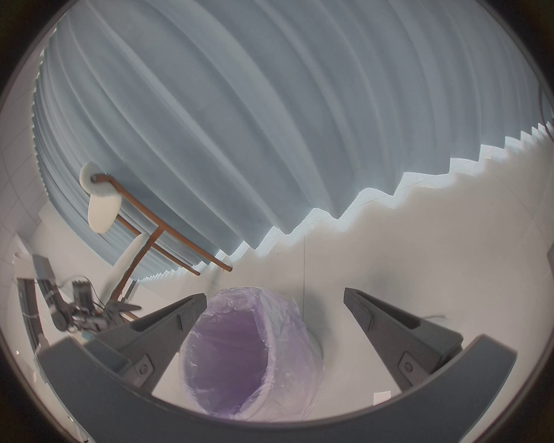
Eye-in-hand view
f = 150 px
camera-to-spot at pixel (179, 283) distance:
97.2 cm
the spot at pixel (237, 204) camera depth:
57.6 cm
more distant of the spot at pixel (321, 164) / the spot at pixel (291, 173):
the spot at pixel (291, 173)
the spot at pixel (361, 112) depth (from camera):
29.4 cm
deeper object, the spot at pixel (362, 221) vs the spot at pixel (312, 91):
the spot at pixel (362, 221)
